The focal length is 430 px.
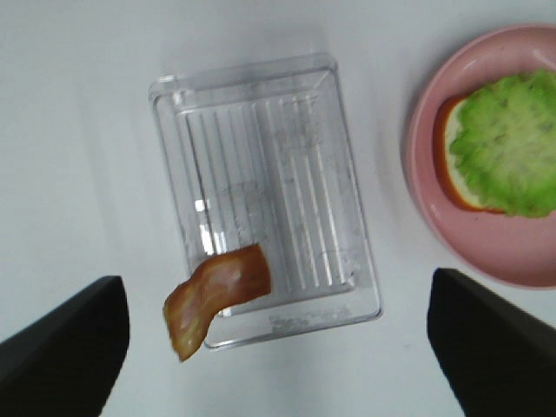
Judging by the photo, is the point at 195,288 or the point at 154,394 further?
the point at 154,394

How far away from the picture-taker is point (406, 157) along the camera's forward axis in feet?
1.136

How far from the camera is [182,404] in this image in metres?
0.349

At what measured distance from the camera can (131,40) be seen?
0.338 metres

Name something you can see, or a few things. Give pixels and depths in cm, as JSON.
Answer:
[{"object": "bacon strip", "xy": [217, 292], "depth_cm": 33.6}]

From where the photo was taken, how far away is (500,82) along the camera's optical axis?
0.331 m

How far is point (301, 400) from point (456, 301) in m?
0.292

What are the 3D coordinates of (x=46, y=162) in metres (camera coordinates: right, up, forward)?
(-0.178, 0.021, 0.335)

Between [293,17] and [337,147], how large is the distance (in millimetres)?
110

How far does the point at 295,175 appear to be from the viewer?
1.149 feet

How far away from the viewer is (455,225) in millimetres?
356

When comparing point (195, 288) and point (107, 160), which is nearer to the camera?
point (195, 288)

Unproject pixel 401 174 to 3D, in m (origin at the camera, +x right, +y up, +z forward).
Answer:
(0.105, 0.013, 0.358)

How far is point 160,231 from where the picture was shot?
34.3 centimetres

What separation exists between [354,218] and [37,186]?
25.2 cm

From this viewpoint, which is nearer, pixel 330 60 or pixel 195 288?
pixel 195 288

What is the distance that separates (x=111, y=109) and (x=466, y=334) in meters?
0.309

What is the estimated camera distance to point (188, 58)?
342 mm
